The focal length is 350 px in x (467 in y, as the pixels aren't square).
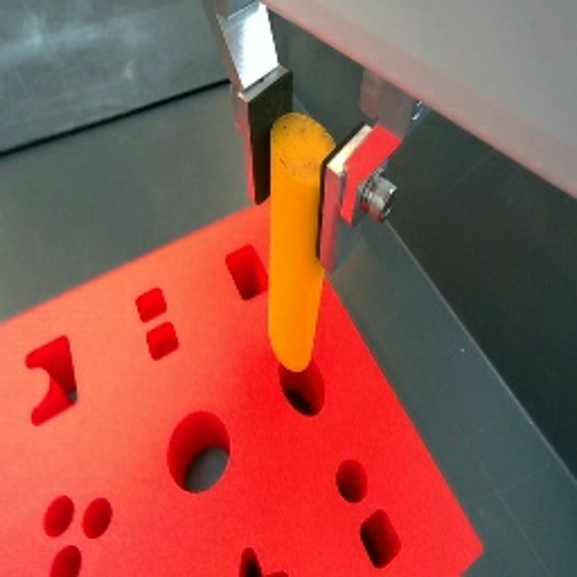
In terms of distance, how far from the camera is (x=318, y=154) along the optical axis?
5.23 inches

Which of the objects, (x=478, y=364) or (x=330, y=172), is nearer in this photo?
(x=330, y=172)

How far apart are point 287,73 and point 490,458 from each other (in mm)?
245

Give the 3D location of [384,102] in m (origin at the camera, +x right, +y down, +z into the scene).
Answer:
(0.030, -0.041, 0.104)

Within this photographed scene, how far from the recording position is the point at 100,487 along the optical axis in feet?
0.620

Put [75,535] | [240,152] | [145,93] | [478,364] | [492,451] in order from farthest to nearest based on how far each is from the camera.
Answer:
1. [145,93]
2. [240,152]
3. [478,364]
4. [492,451]
5. [75,535]

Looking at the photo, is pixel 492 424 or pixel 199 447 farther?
pixel 492 424

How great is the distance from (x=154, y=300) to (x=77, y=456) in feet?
0.295

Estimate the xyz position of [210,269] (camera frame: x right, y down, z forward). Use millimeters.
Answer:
(-52, -10, 259)

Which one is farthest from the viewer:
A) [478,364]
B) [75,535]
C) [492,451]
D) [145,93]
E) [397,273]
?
[145,93]

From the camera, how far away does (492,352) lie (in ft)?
0.936

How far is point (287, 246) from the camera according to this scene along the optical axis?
0.149 metres

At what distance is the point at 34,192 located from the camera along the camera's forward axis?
1.182ft

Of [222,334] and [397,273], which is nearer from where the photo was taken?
[222,334]

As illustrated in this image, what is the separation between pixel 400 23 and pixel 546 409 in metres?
0.276

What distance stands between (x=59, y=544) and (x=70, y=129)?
13.80 inches

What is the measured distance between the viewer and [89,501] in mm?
186

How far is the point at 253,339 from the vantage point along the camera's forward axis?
9.23 inches

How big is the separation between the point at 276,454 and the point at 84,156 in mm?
339

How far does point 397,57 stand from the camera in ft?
0.240

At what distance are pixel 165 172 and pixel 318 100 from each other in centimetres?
19.0

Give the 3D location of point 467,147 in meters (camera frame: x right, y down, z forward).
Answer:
(0.149, -0.085, 0.280)

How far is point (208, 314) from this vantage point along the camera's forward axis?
0.242m
